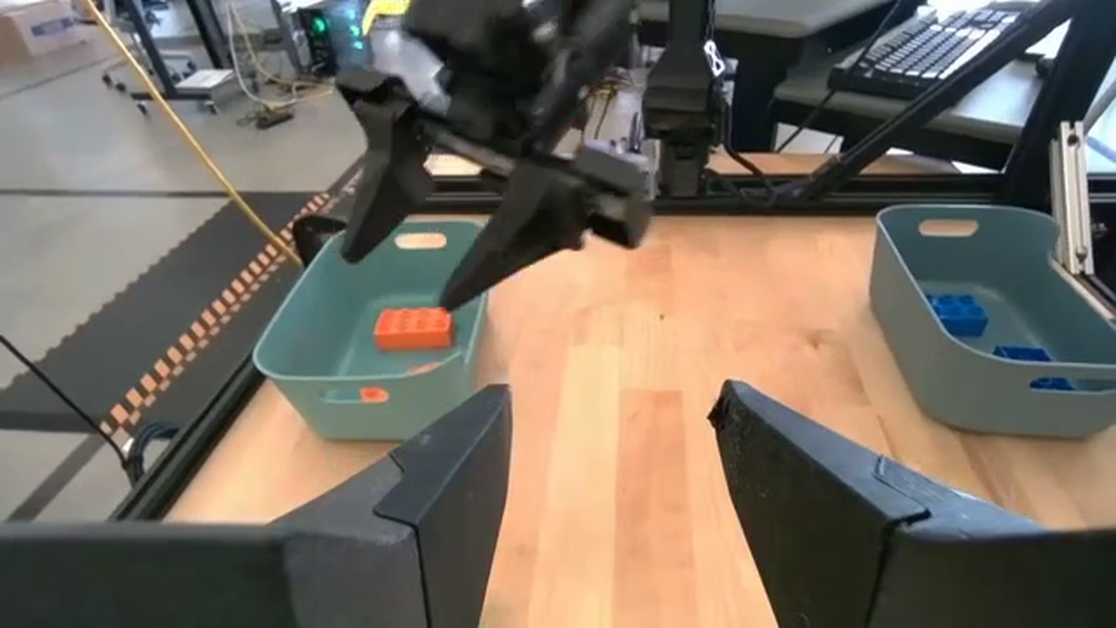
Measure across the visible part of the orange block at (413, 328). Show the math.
Actual span: about 6.7 cm
Endpoints: (375, 328), (452, 328)
Apparent span = 452 - 375 = 77 px
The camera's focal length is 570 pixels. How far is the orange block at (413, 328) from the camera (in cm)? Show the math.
Depth = focal length * actual span / apparent span = 570 * 6.7 / 77 = 49.6 cm
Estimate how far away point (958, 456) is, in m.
0.378
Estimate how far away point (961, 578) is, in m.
0.049
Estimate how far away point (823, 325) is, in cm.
49.4
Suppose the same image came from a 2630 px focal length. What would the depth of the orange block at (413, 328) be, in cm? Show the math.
Depth = focal length * actual span / apparent span = 2630 * 6.7 / 77 = 228.8 cm
